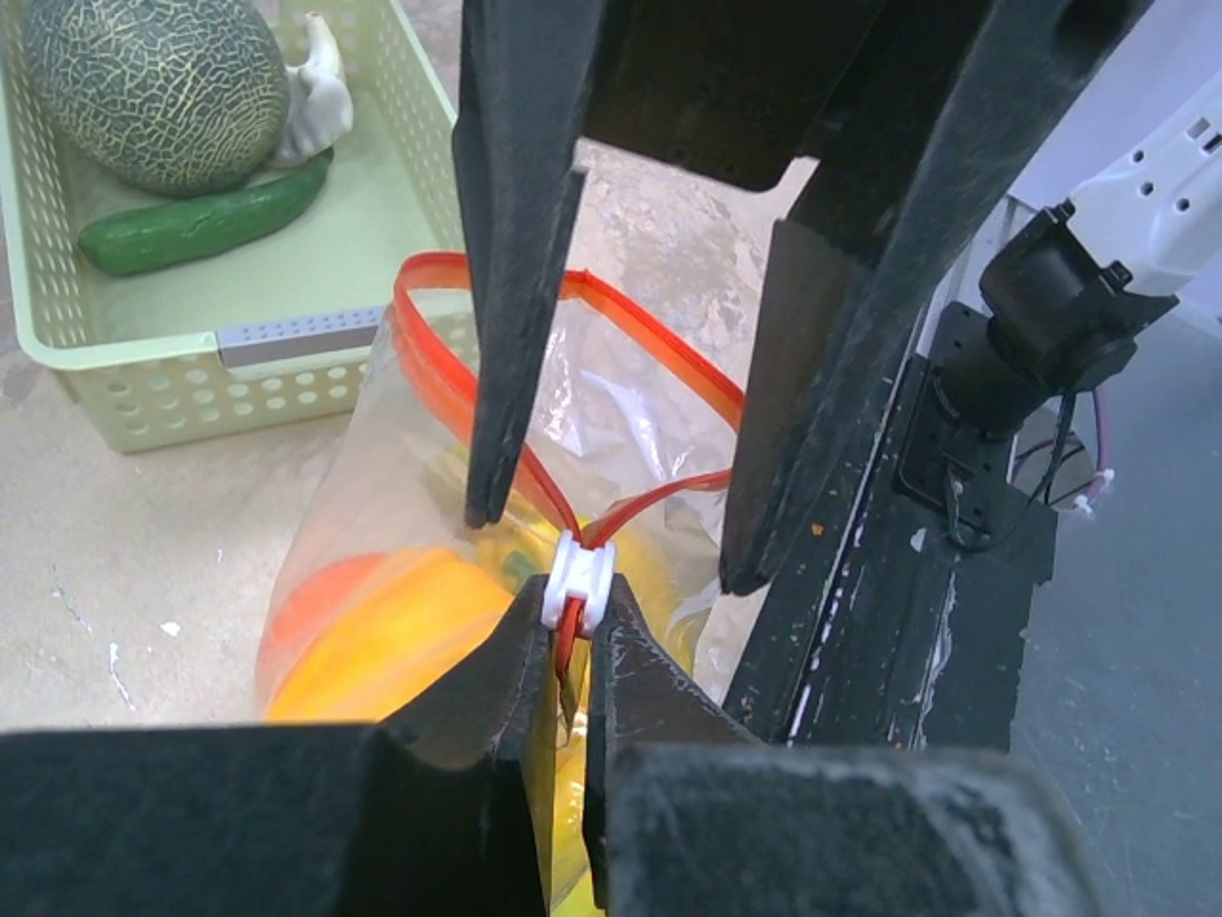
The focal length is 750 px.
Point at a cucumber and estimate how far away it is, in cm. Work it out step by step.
Pixel: (142, 239)
Edges: (88, 257), (321, 187)
Size in pixels = √((321 - 88)² + (257 - 187)²) = 243 px
True size ≈ 13.2 cm
Depth = focal length · true size / size in pixels = 750 · 13.2 / 243 = 40.7 cm
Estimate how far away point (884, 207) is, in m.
0.091
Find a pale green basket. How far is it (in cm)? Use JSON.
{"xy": [235, 342], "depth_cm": 29.8}
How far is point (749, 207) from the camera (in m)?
0.581
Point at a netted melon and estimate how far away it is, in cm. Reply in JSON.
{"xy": [167, 90], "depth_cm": 34.8}
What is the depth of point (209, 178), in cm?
39.4
